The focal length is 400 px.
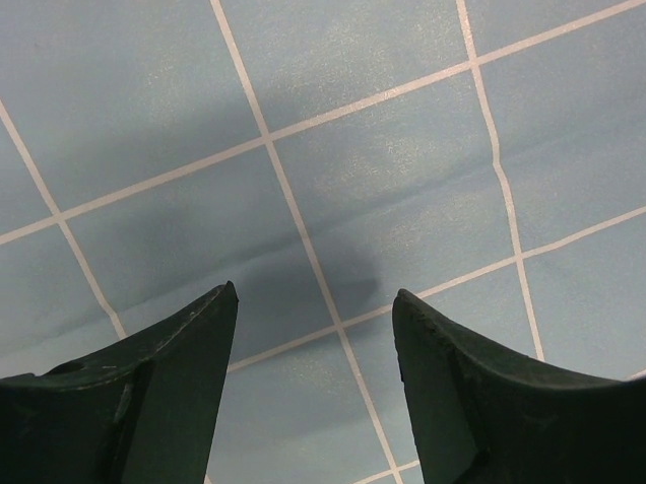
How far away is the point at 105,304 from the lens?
6.07 inches

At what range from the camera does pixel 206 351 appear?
11.3 cm

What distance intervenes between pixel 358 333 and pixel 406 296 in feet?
0.146

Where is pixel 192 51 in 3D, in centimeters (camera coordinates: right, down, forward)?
(-4.5, -6.6, 13.6)

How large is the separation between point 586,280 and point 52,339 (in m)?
0.227

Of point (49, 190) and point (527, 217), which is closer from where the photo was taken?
point (49, 190)

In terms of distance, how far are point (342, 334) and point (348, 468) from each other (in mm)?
70

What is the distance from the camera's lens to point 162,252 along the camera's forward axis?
0.498 ft

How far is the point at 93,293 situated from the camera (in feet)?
0.500

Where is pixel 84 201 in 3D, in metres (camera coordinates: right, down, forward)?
(-0.088, -0.015, 0.144)

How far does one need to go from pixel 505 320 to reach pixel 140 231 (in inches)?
6.18

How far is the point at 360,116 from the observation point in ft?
0.486

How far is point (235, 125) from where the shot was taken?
0.144 meters

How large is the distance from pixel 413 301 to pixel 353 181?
0.053 metres

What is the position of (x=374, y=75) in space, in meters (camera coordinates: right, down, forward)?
(0.019, -0.061, 0.145)

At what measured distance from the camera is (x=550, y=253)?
17.1 centimetres

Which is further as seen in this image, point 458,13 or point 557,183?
point 557,183

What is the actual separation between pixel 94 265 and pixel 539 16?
19.1 centimetres

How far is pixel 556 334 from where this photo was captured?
18.2 cm

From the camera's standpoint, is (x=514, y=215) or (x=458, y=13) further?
(x=514, y=215)

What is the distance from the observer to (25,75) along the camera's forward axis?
0.433 feet
